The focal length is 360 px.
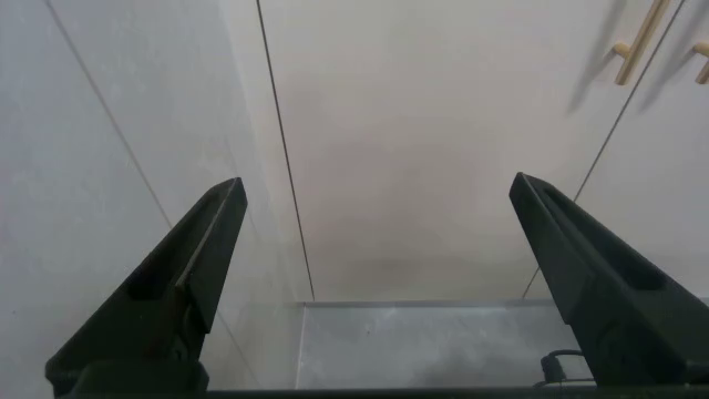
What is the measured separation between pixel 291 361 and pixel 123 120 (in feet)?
1.855

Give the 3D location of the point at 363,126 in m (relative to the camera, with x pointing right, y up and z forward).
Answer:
(0.011, 0.086, 0.404)

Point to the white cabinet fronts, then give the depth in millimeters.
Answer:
(420,133), 415 millimeters

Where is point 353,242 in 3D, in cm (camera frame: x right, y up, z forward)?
(0.0, -5.9, 55.9)

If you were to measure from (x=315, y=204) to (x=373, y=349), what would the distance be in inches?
15.52

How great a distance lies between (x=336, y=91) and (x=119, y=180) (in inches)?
9.55

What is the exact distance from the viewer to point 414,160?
44.3cm

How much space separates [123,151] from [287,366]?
0.516 m

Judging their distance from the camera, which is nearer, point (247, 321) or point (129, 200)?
point (129, 200)

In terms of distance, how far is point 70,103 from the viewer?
0.144m

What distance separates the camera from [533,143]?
17.00 inches

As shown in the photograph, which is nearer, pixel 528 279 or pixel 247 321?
pixel 247 321

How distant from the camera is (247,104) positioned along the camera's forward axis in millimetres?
376

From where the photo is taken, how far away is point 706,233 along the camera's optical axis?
1.911 ft

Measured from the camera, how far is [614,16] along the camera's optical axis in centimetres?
32.9

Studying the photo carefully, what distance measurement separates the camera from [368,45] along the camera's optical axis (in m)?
0.341

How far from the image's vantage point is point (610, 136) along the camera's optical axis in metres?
0.428

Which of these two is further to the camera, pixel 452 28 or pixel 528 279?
pixel 528 279
